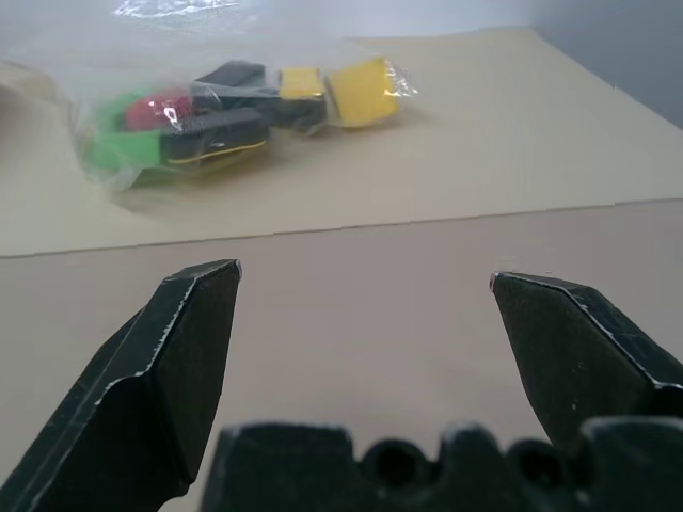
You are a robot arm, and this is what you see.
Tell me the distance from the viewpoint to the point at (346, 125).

Somewhere near 355 millimetres.

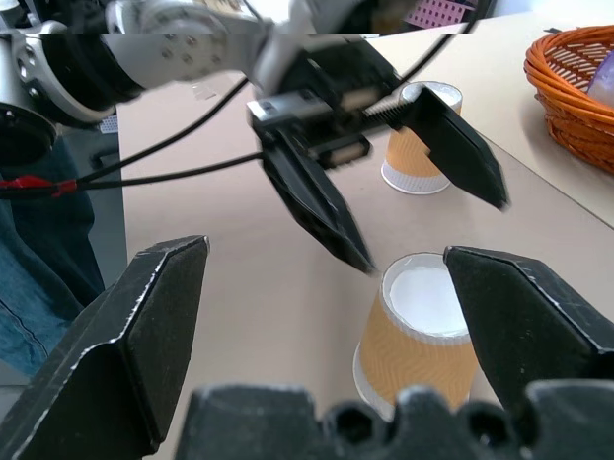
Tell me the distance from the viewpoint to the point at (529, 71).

Somewhere near 401 millimetres.

